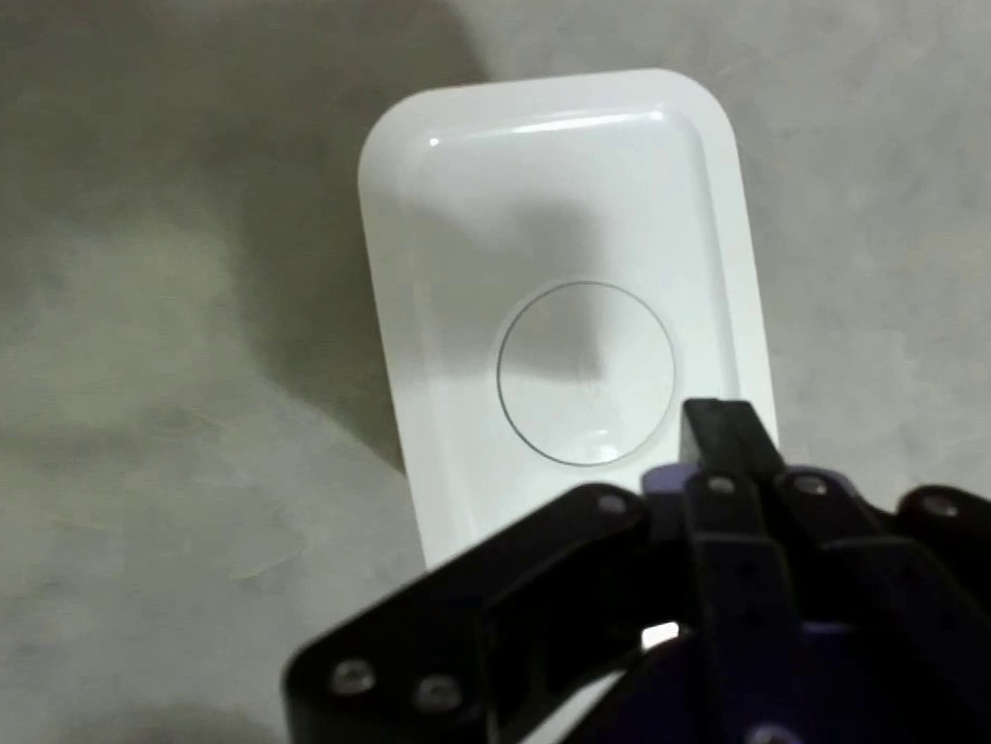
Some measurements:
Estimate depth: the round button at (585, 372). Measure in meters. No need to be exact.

0.21 m

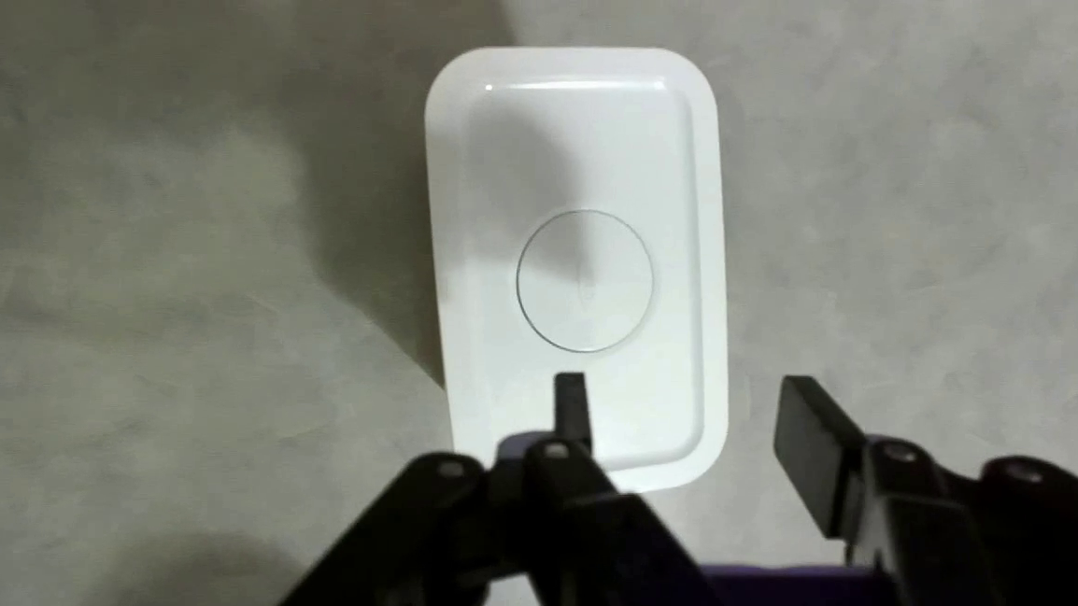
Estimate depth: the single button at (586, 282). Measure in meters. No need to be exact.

0.24 m

